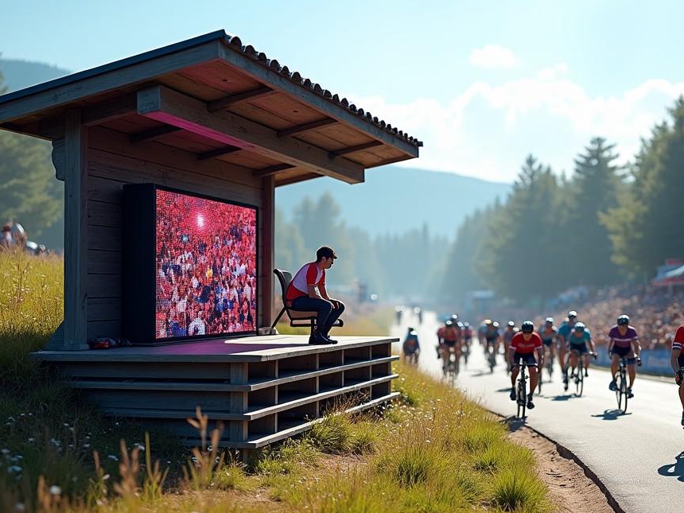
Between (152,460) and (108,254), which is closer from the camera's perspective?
(152,460)

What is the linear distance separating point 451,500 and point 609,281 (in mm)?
74301

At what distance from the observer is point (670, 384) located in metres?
24.7

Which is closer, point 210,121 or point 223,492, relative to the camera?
point 223,492

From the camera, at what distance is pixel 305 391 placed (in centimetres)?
1044

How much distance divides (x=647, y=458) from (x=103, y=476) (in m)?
7.74

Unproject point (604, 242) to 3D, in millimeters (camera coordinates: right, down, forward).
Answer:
(25567, -1315, 76918)

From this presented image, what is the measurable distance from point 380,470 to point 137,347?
3.82 m

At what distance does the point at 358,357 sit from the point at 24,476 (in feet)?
25.8

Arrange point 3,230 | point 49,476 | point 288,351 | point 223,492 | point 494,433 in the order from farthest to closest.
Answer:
point 3,230
point 494,433
point 288,351
point 223,492
point 49,476

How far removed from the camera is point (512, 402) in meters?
19.1

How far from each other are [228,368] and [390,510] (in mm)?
3070

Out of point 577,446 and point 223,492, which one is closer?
point 223,492

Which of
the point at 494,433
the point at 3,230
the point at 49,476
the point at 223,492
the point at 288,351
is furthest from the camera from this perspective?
the point at 3,230

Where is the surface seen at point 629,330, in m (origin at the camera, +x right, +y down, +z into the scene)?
(6.30, 1.62, 17.30)

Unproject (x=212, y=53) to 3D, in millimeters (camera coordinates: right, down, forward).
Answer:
(-1351, -2123, 8419)

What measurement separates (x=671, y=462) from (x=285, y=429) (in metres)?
5.27

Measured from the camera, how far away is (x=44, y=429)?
748 cm

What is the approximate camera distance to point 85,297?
391 inches

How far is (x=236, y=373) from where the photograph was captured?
848 centimetres

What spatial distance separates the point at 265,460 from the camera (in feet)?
27.2

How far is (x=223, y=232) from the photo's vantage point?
517 inches

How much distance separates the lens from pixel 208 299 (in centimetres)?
1264
